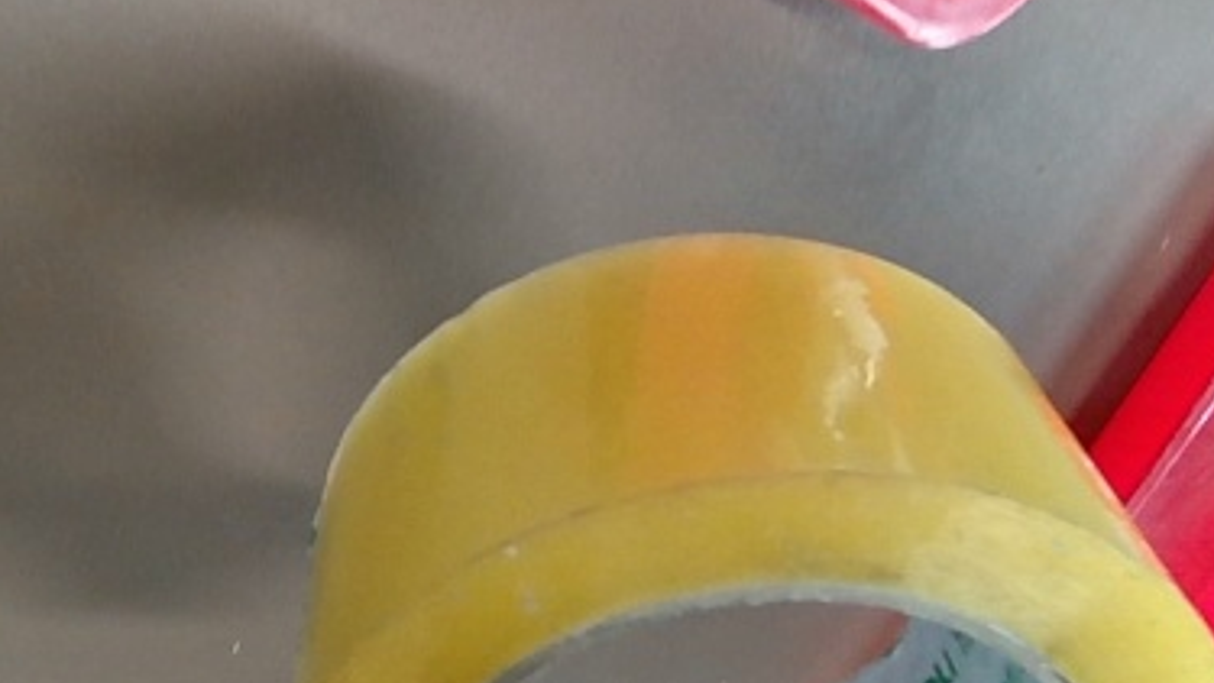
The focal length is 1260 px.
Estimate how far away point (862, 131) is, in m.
0.305
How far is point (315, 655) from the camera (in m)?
0.139
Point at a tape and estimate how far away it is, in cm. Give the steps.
Pixel: (684, 422)
Endpoints: (312, 619), (1212, 638)
Apparent span = sqrt((1212 - 312)^2 + (638 - 619)^2) = 900 px
Real span ≈ 9.4 cm
Depth = focal length * real span / apparent span = 1260 * 9.4 / 900 = 13.2 cm
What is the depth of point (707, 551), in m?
0.122
